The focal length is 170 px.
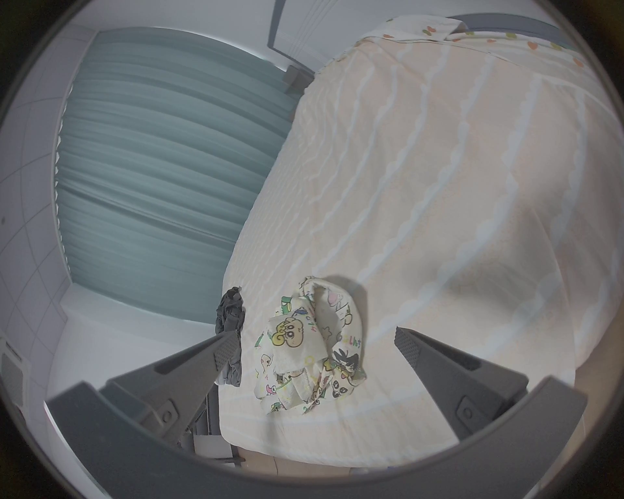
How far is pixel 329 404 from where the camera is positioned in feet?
0.65

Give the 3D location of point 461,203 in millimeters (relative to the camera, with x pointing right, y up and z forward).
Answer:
(158, 48, 136)

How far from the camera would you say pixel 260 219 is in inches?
35.88

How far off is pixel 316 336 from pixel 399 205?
0.684ft

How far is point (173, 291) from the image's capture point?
1797mm

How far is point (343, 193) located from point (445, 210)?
0.20 meters

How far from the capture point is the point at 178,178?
3.954ft

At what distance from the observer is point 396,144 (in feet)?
0.70

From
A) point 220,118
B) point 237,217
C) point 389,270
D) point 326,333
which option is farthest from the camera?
point 237,217

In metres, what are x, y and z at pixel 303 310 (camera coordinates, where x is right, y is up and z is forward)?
(-0.011, -0.090, 0.244)

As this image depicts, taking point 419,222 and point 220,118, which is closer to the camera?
point 419,222

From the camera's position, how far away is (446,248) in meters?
0.15

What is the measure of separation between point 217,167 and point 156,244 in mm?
1080

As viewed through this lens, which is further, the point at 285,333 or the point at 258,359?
the point at 258,359

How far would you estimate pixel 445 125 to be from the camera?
145 millimetres

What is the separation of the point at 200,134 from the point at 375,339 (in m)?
1.73

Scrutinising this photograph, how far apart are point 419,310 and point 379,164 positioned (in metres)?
0.22

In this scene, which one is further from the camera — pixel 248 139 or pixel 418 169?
pixel 248 139

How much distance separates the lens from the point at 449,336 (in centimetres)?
11.9

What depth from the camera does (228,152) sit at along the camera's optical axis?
1.25 m

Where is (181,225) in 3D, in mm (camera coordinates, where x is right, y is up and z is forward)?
(-1314, 247, 1436)

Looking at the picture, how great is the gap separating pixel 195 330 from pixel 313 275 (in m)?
2.79

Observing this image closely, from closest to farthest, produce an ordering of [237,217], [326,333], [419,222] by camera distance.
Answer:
[419,222] < [326,333] < [237,217]
